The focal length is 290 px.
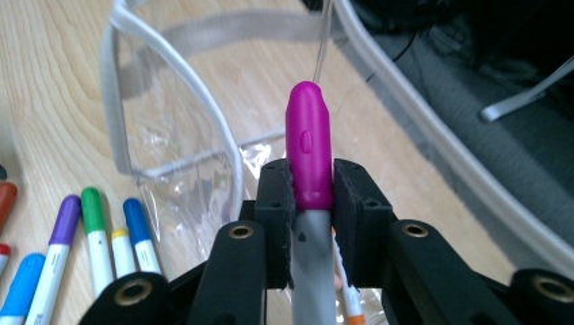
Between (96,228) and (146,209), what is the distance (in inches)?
1.78

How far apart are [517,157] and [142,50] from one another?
1.675m

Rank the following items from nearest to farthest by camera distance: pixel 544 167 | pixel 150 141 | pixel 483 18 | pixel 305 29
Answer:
pixel 305 29 → pixel 150 141 → pixel 544 167 → pixel 483 18

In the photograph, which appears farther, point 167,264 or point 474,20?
point 474,20

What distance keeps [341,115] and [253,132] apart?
126mm

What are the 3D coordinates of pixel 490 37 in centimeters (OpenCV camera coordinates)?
(105.7, -65.3, 150.4)

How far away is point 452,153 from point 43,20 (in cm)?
48.7

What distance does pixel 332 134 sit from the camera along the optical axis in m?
0.384

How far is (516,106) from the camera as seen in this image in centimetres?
148.3

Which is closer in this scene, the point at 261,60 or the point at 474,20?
the point at 261,60

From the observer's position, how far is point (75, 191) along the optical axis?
0.941ft

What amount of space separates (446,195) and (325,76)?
0.232 metres

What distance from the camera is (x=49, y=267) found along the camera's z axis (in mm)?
242

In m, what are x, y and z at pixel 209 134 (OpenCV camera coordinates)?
(-0.090, -0.034, 0.347)

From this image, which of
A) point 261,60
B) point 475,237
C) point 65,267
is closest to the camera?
point 65,267

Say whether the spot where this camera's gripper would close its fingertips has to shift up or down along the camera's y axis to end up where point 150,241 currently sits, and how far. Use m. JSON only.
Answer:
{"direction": "down", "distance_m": 0.064}

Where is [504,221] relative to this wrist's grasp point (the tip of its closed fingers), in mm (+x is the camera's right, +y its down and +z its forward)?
(86, 17, 14)

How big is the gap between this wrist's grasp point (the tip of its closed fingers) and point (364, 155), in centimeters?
28.5

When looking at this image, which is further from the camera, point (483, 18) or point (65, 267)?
point (483, 18)

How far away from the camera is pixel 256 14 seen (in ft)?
0.753

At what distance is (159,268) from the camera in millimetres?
263

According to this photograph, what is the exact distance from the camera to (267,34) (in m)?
0.242

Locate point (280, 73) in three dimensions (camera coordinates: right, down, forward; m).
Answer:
(-0.007, -0.127, 0.416)

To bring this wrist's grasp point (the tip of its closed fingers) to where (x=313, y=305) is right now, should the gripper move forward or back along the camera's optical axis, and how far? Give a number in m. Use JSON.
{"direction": "back", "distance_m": 0.022}

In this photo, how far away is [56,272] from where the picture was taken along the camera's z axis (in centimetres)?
24.3

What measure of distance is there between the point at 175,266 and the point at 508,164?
1.549 m

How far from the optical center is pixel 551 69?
158.0 centimetres
